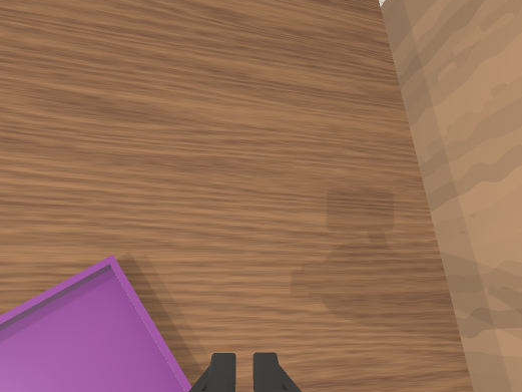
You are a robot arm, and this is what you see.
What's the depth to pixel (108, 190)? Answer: 12.5 inches, roughly.
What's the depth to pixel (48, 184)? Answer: 11.9 inches, roughly.
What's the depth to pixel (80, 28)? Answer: 14.9 inches, roughly.
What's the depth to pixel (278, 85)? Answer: 16.8 inches, roughly.
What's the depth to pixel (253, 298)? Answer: 12.5 inches, roughly.
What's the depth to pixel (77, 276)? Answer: 10.3 inches, roughly.
